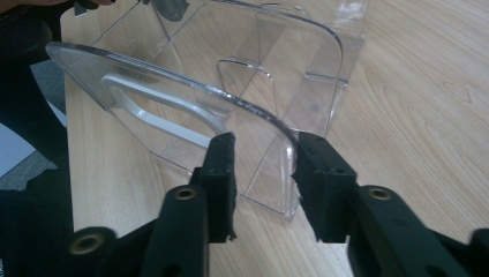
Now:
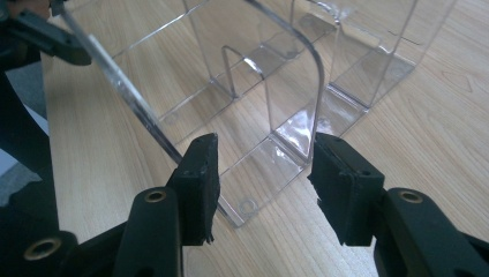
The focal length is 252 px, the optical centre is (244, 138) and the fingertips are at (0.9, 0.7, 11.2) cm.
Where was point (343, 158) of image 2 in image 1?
[320, 157]
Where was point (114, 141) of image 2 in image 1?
[126, 134]
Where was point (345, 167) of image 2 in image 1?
[321, 165]
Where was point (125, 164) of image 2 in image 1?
[135, 156]
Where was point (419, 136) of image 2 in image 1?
[415, 143]
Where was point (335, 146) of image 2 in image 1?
[315, 144]
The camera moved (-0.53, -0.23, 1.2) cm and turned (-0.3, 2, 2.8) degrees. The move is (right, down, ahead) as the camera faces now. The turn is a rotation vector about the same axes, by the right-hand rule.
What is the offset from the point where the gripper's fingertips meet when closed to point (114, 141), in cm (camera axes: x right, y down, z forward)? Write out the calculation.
In image 1: (126, 134)
Lens distortion: small
Without the rotation = (126, 134) rotated by (0.3, -2, -2.8) degrees = (115, 139)
Disparity in y = 139 - 141 = -2 px, too small to triangulate
Estimated depth ≈ 25.8 cm
Right of the camera = (x - centre x) * depth / focal length = (114 - 244) * 25.8 / 252 = -13.3 cm
Down from the camera = (y - centre y) * depth / focal length = (141 - 138) * 25.8 / 252 = 0.3 cm
From the fingertips = (right, down, depth) - fingertips = (-13.3, 0.3, 25.8) - (0.9, 0.7, 11.2) = (-14.2, -0.4, 14.6) cm
Would closing now pinch that exact spot? no
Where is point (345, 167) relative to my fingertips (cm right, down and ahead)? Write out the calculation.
In image 1: (321, 165)
Lens distortion: small
Without the rotation = (321, 165) rotated by (0.3, -2, -2.8) degrees = (313, 160)
Disparity in x = 313 - 345 = -32 px
Pixels from centre = 313 - 244 = 69 px
Depth = (focal length * move right - pixels from centre * move ahead) / disparity = (252 * (-0.53) - 69 * 1.2) / (-32) = (-133.56 - 82.8) / (-32) = -216.36 / (-32) = 6.8 cm
Right of the camera = (x - centre x) * depth / focal length = (345 - 244) * 6.8 / 252 = 2.7 cm
Down from the camera = (y - centre y) * depth / focal length = (167 - 138) * 6.8 / 252 = 0.8 cm
From the fingertips = (right, down, depth) - fingertips = (2.7, 0.8, 6.8) - (0.9, 0.7, 11.2) = (1.8, 0.1, -4.4) cm
Would closing now pinch that exact spot? maybe
